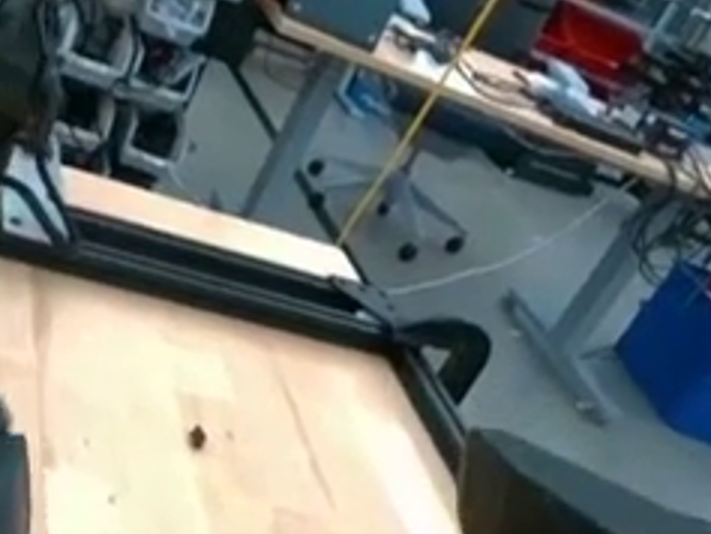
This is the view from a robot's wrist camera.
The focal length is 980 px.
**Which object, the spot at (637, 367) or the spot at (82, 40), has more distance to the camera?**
The spot at (637, 367)

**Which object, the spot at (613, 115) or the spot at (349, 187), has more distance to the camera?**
The spot at (349, 187)

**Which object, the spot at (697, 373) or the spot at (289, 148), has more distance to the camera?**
The spot at (697, 373)

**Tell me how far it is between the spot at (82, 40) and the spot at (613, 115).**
Around 1.6 metres

